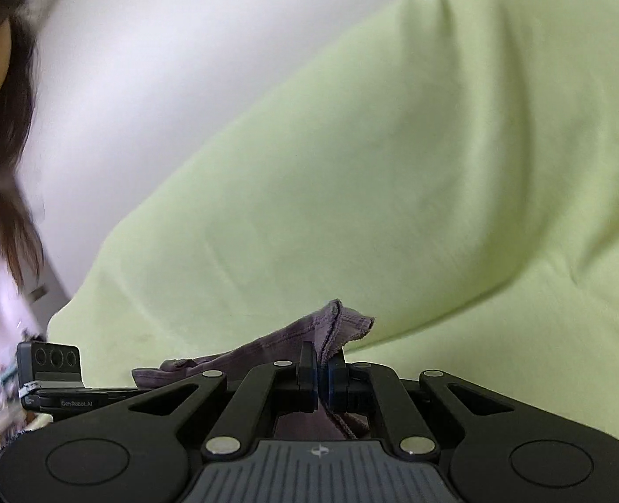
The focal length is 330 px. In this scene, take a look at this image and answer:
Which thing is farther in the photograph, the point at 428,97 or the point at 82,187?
the point at 82,187

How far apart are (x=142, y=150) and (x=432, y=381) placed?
1.091 metres

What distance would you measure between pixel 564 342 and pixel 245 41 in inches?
35.01

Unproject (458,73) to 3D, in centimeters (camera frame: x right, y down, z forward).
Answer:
(19.6, -24.6, 36.2)

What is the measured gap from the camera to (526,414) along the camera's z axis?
0.056m

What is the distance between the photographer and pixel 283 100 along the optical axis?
0.470 m

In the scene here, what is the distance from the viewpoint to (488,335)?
0.358m

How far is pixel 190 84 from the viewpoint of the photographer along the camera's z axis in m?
0.797

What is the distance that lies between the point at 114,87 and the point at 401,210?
3.578 ft

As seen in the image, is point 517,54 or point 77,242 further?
point 77,242

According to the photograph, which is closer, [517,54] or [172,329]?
[517,54]

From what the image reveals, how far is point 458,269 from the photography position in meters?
0.451

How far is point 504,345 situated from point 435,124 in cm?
29.8

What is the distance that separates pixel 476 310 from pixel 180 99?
905mm

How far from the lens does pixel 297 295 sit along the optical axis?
540 mm

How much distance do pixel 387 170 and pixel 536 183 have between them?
22.2cm

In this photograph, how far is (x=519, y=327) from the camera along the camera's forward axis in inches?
13.12

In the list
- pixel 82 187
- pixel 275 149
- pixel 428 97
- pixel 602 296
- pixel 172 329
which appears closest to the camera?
pixel 602 296

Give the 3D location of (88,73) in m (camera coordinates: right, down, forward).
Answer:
(-0.888, -0.733, 0.944)

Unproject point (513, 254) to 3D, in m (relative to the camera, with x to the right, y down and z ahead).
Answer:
(0.310, -0.001, 0.429)

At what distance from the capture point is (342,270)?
0.501 m

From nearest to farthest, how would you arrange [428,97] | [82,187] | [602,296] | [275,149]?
1. [602,296]
2. [428,97]
3. [275,149]
4. [82,187]

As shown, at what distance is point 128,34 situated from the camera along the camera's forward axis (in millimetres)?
828
